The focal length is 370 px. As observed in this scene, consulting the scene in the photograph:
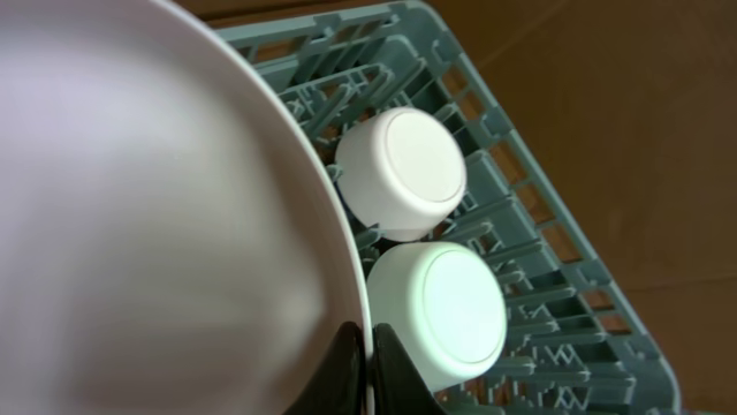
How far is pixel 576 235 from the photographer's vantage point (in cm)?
36.2

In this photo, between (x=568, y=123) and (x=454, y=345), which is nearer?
(x=454, y=345)

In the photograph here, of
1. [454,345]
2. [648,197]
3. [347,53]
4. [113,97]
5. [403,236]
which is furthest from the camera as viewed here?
[648,197]

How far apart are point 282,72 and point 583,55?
0.318 m

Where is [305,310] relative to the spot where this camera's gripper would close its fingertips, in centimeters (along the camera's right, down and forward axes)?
(-1.8, -0.2, 2.2)

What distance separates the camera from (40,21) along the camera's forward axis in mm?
93

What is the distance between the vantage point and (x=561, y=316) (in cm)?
40.8

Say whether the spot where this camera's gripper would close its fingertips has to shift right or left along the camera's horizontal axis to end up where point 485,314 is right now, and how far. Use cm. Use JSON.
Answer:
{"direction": "right", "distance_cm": 8.6}

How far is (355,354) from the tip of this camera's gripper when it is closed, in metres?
0.020

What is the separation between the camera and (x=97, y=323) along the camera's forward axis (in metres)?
0.134

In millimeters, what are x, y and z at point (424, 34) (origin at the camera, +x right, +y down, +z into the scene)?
(59, -170, 369)

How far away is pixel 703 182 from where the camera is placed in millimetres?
385

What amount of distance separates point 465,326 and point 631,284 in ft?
1.136

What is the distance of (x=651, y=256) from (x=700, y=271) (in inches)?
1.89

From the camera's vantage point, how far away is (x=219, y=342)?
0.129 meters

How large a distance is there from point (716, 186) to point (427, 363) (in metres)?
0.374

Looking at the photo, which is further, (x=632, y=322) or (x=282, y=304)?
(x=632, y=322)

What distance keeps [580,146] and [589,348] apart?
22.6cm

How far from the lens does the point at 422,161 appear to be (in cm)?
28.3

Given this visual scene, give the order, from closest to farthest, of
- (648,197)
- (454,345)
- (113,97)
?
(113,97) < (454,345) < (648,197)

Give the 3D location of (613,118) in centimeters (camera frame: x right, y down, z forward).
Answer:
(27.1, -9.6, 40.5)

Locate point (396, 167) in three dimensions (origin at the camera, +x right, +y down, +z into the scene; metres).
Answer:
(0.023, -0.027, 0.267)

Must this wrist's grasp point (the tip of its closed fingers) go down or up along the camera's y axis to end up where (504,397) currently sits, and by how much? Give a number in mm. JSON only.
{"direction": "down", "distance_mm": 149}

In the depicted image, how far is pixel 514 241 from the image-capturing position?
0.398 m

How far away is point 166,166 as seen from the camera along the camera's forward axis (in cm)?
11.5

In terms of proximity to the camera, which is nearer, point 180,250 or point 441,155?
point 180,250

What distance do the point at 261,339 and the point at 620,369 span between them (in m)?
0.419
